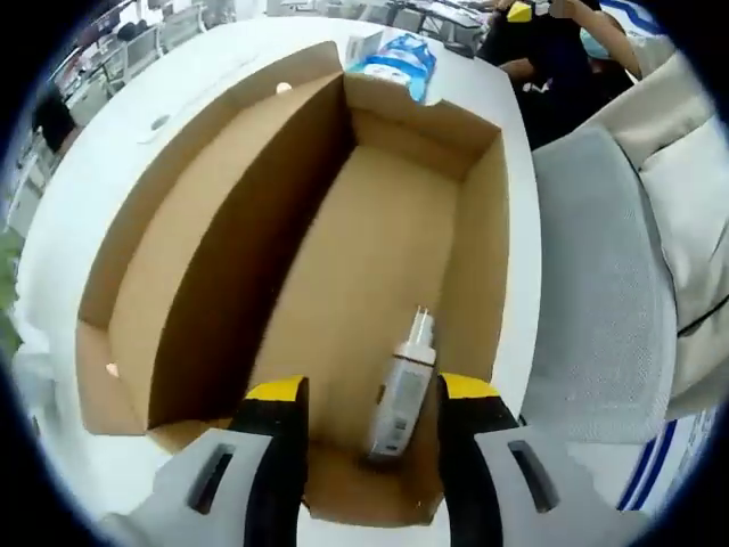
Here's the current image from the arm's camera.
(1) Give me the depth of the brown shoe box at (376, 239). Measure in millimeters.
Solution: 207 millimeters
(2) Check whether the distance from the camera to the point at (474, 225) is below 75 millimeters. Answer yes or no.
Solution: No
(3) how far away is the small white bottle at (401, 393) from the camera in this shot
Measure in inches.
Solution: 6 inches
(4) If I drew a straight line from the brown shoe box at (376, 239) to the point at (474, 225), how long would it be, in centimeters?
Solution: 8 centimeters
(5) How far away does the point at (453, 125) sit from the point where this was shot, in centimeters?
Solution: 18 centimeters
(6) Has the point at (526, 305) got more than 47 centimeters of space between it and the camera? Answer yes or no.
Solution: No
